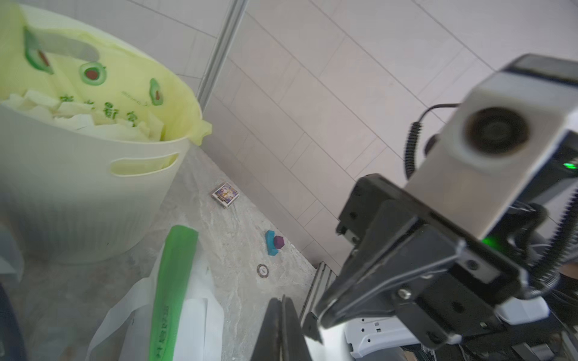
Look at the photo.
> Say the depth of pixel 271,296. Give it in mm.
~551 mm
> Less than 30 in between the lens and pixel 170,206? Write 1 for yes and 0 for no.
1
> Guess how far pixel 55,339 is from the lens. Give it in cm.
~29.7 cm
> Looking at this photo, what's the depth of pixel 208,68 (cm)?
~67.4 cm
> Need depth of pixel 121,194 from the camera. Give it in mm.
~276 mm
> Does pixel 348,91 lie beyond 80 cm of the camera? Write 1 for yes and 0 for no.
0
